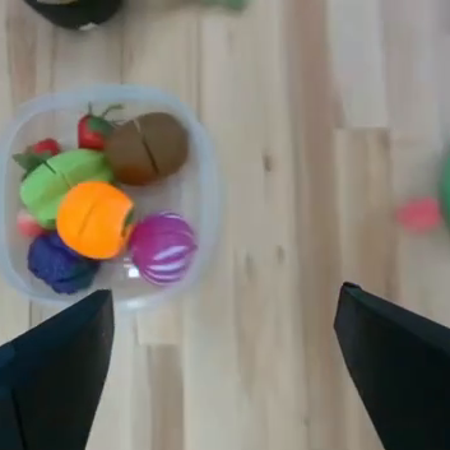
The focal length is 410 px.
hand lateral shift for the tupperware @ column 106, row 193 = Left by 6 centimeters
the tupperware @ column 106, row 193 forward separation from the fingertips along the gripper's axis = 18 centimeters
